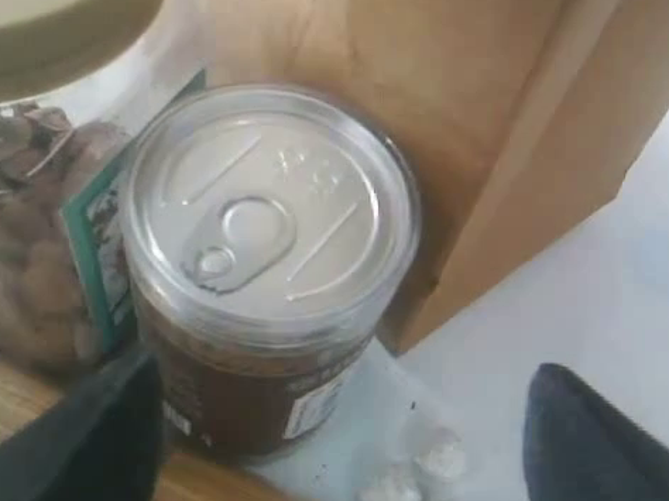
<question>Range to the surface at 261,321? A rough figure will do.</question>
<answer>Roughly 0.15 meters from the viewpoint.</answer>
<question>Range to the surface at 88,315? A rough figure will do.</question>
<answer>Roughly 0.21 meters from the viewpoint.</answer>
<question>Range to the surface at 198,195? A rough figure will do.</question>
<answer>Roughly 0.16 meters from the viewpoint.</answer>
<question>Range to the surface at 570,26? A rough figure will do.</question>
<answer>Roughly 0.15 meters from the viewpoint.</answer>
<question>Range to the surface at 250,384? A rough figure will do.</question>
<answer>Roughly 0.18 meters from the viewpoint.</answer>
